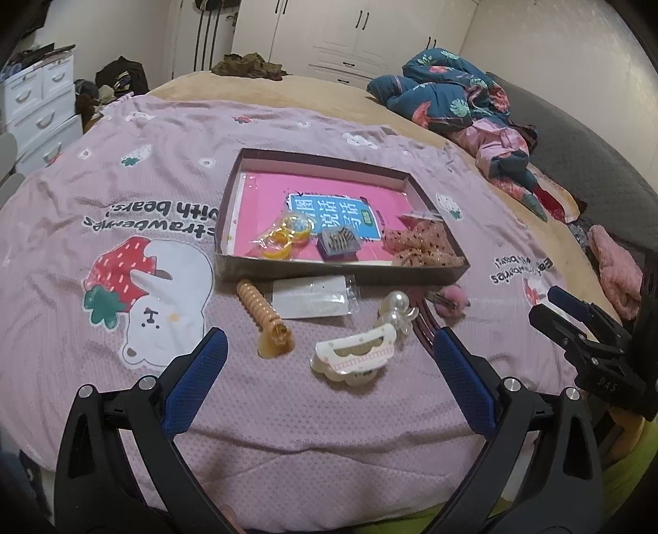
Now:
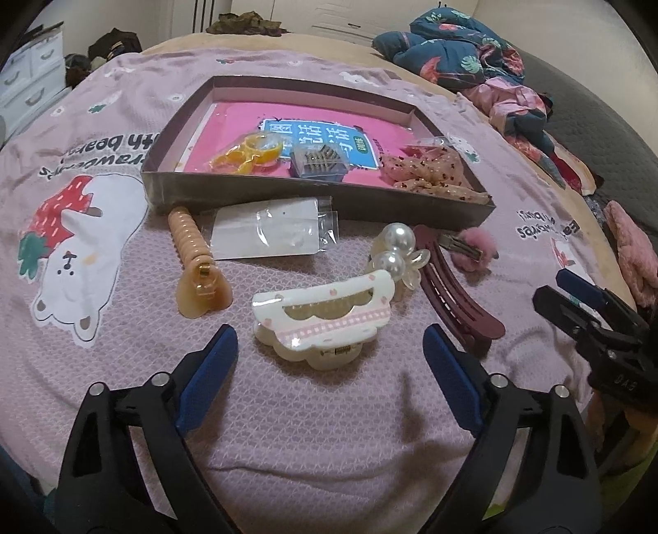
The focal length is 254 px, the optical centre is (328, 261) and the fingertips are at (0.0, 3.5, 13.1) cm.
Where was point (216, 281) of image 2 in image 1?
[286, 335]
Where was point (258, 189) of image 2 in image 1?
[303, 269]
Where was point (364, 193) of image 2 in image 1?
[374, 270]
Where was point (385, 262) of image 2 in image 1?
[389, 318]
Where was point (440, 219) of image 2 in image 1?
[427, 279]
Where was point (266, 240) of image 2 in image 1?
[313, 307]
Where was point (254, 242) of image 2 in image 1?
[305, 308]
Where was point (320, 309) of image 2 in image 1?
[354, 350]
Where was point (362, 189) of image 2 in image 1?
[373, 267]
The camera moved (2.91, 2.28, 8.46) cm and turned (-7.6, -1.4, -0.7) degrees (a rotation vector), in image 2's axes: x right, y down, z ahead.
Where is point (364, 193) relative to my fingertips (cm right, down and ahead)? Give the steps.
Match in image 1: (374, 270)
Lens distortion: small
With the camera's turn undone = (374, 270) rotated by (7.6, 1.4, 0.7) degrees = (381, 237)
Parallax in y = 237 - 193 = 44 px
Pixels from centre = 237 - 261 = -24 px
Depth = (focal length * move down - pixels from centre * move ahead) / parallax = (254 * 2.28 - (-24) * 8.46) / 44 = (579.12 - (-203.04)) / 44 = 782.16 / 44 = 17.8 cm
Right of the camera: about 2.6 cm
Down from the camera: about -5.0 cm
From the fingertips = (right, down, depth) - fingertips = (2.6, -5.0, 17.8) - (0.0, 3.5, 13.1) = (2.6, -8.5, 4.7) cm
Between the fingers? no
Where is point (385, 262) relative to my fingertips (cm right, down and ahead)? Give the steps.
Match in image 1: (389, 318)
Lens distortion: too large to triangulate
Depth: about 14.6 cm
Right of the camera = (x - centre x) * depth / focal length = (385 - 328) * 14.6 / 254 = 3.3 cm
Down from the camera = (y - centre y) * depth / focal length = (262 - 261) * 14.6 / 254 = 0.1 cm
From the fingertips = (right, down, depth) - fingertips = (3.3, 0.1, 14.6) - (0.0, 3.5, 13.1) = (3.3, -3.4, 1.5) cm
Between the fingers? no
